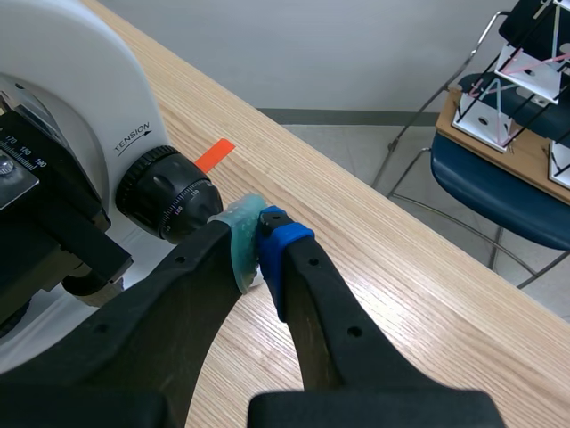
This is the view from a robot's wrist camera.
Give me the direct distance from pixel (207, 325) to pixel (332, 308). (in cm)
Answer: approx. 4.3 cm
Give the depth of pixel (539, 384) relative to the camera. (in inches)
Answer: approx. 13.9 in
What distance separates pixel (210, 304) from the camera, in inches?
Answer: approx. 3.9 in
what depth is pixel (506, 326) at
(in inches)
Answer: approx. 14.8 in
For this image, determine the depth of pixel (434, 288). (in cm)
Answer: approx. 38.1 cm
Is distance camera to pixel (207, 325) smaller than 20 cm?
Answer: yes
